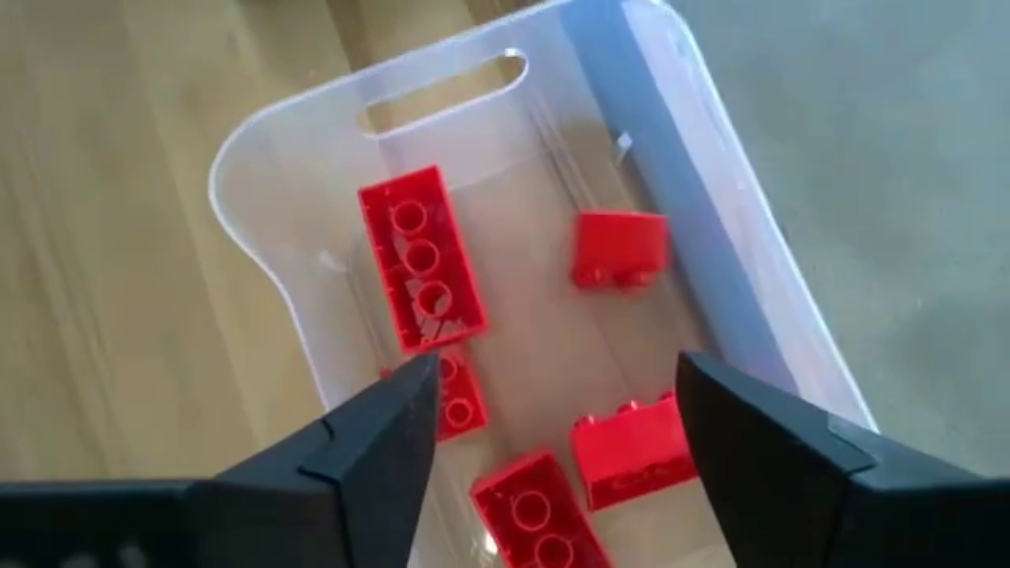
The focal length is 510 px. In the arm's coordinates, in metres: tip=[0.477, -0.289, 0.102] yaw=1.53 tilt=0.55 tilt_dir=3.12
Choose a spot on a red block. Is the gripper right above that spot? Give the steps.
Red block: pixel (422, 261)
Going straight down, the gripper lands at: (544, 380)
Offset right in the picture ≈ -0.045 m
Offset up in the picture ≈ 0.042 m
Picture right, in the arm's axes = (cos(yaw), sin(yaw)) = (cos(1.53), sin(1.53)) = (0.041, 0.999)
Picture up, in the arm's axes = (-sin(yaw), cos(yaw)) = (-0.999, 0.041)
Move = offset right × picture right + offset up × picture up = -0.045 × (0.041, 0.999) + 0.042 × (-0.999, 0.041) = (-0.044, -0.043) m
Goal = tip + move = (0.477, -0.289) + (-0.044, -0.043) = (0.433, -0.332) m
Distance to move = √((-0.044)² + (-0.043)²) = 0.062 m
Lined up (within 0.02 m)? 0.062 ≥ 0.02, so no
